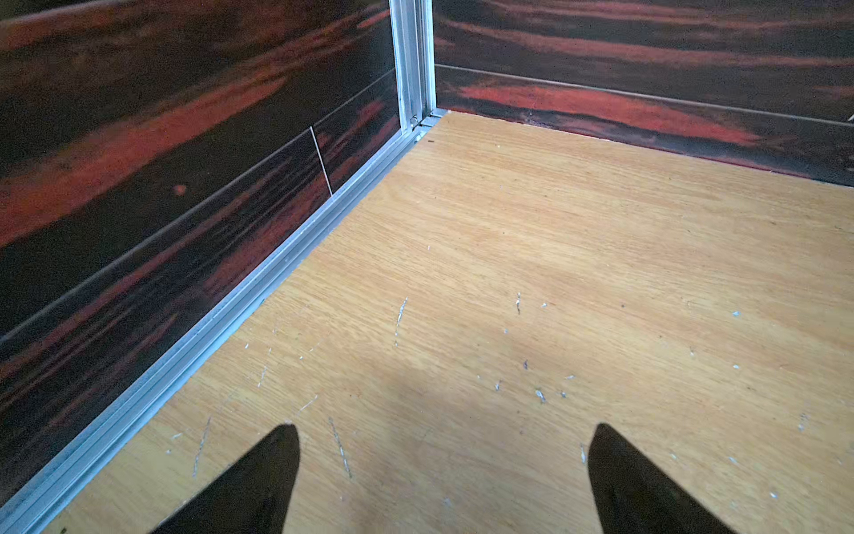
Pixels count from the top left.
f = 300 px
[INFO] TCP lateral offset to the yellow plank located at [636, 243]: right by 16.7 cm
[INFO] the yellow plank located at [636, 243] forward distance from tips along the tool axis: 17.0 cm
